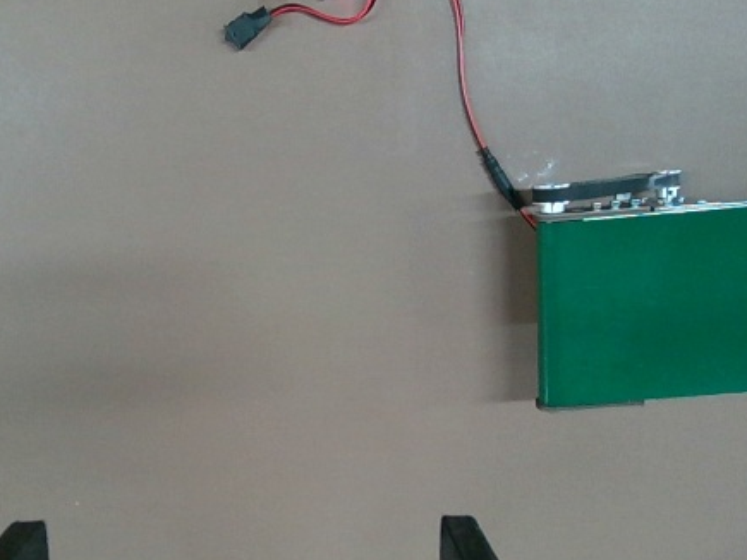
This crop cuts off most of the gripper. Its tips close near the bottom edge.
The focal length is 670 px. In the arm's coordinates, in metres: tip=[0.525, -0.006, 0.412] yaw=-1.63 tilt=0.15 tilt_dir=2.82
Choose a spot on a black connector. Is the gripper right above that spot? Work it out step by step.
Black connector: at (248, 24)
Spot straight below the gripper: (297, 241)
Offset right in the image: about -0.035 m
Offset up in the image: about 0.175 m
Image right, in the arm's axes = (cos(yaw), sin(yaw)) = (cos(-1.63), sin(-1.63)) = (-0.059, -0.998)
Image up, in the arm's axes = (-sin(yaw), cos(yaw)) = (0.998, -0.059)
Move = offset right * image right + offset up * image up = -0.035 * (-0.059, -0.998) + 0.175 * (0.998, -0.059) = (0.177, 0.025) m
Goal = tip + move = (0.525, -0.006) + (0.177, 0.025) = (0.702, 0.019) m
Length of the move = sqrt(0.177^2 + 0.025^2) = 0.179 m
Lined up (within 0.02 m)? 0.179 >= 0.02, so no
